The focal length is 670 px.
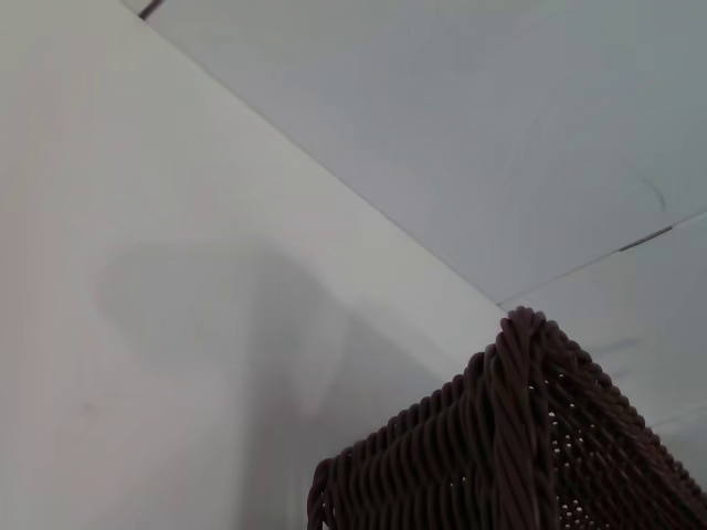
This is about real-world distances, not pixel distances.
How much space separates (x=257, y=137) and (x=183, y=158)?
0.08 m

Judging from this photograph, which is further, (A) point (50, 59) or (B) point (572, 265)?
(B) point (572, 265)

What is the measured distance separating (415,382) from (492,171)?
0.16 metres

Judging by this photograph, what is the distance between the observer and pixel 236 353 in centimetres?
30.0

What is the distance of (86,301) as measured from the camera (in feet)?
0.82

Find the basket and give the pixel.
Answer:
[519, 443]

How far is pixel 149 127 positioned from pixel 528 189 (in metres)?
0.28

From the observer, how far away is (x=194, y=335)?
0.28 meters

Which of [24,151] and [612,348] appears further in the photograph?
[612,348]

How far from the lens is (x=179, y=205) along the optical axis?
12.48 inches

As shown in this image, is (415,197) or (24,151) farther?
(415,197)

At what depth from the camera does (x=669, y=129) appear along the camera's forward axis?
0.45m

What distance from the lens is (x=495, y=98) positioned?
0.42 m

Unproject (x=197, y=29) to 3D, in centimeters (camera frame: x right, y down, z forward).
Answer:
(-8.3, -13.3, 37.7)

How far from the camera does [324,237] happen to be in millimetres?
412

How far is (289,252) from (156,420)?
5.75 inches

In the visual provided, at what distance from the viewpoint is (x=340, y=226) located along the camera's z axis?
0.44 metres

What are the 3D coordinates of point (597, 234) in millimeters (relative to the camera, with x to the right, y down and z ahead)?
(200, -27, 540)
